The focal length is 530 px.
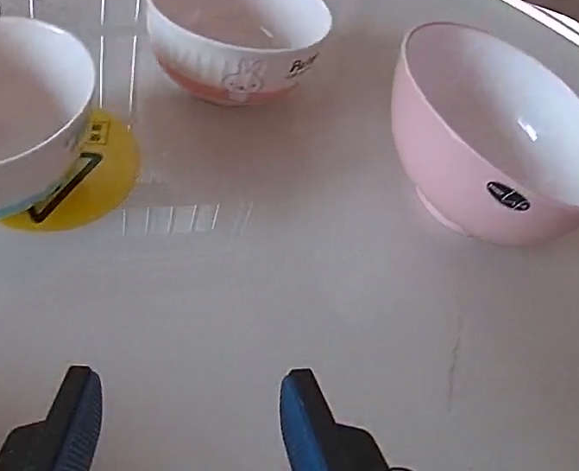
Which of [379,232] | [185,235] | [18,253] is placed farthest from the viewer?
[379,232]

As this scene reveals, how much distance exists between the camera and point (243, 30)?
35.1cm

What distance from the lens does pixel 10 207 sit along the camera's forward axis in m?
0.211

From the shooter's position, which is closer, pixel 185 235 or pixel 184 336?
pixel 184 336

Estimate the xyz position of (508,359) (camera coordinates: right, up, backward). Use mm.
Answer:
(127, -68, -277)

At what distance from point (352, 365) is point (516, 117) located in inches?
7.72

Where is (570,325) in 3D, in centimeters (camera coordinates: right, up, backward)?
(18.6, -5.6, -30.7)

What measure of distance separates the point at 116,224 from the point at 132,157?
4.7cm

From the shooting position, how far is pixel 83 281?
232 mm

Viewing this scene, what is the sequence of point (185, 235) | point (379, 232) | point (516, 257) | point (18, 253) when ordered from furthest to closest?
point (516, 257), point (379, 232), point (185, 235), point (18, 253)

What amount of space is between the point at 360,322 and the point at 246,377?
6.7 cm

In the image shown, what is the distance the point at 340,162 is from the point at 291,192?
45 mm

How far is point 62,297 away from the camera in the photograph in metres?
0.225

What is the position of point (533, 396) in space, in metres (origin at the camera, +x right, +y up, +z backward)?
(0.141, -0.088, -0.268)

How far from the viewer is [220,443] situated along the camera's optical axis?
0.685 ft

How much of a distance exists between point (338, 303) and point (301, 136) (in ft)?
0.386

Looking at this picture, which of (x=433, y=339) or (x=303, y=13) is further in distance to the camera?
(x=303, y=13)

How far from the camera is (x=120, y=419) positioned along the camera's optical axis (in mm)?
202

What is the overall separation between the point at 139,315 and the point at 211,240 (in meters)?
0.057

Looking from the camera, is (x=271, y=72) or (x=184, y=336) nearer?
(x=184, y=336)

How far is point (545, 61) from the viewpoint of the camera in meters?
0.533

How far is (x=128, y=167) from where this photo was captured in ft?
0.917

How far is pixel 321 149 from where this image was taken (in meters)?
0.330
